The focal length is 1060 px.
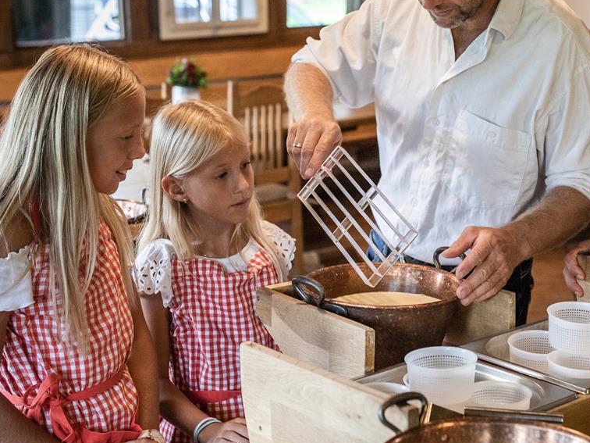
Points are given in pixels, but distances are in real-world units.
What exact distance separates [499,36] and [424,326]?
27.2 inches

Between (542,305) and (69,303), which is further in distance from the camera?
(542,305)

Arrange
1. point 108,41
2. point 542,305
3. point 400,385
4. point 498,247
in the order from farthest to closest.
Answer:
1. point 108,41
2. point 542,305
3. point 498,247
4. point 400,385

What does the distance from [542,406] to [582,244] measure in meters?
0.55

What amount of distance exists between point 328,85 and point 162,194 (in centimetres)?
40

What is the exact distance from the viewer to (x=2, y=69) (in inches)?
247

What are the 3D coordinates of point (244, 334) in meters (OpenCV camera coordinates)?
(-0.09, 0.20, 1.88)

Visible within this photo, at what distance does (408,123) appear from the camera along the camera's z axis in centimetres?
200

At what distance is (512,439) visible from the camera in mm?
982

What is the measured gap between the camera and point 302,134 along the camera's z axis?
1688mm

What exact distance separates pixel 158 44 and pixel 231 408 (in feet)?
17.4

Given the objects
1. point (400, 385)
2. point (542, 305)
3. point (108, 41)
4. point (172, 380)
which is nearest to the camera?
point (400, 385)

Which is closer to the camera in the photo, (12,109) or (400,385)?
(400,385)

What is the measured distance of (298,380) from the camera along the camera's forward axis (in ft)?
3.85

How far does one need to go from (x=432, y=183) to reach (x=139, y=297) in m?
0.57

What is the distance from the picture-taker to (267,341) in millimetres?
1922

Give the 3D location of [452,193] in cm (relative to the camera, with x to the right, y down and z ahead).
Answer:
(29, -5, 195)

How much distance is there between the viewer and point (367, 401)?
1.07 meters

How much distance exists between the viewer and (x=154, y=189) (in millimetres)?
1909

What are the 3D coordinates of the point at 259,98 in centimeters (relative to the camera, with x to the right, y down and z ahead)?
(-17, -58, 503)

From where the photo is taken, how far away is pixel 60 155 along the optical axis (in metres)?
1.58

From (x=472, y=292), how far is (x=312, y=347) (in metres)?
0.24

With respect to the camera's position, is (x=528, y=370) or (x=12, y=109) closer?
(x=528, y=370)
